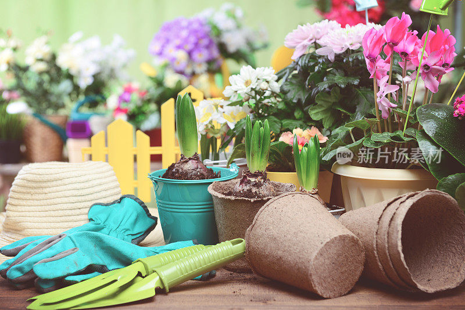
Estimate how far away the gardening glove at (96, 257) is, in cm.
67.3
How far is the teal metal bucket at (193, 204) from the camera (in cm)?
81.3
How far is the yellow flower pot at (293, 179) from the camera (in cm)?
89.9
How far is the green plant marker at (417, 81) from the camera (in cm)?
72.1
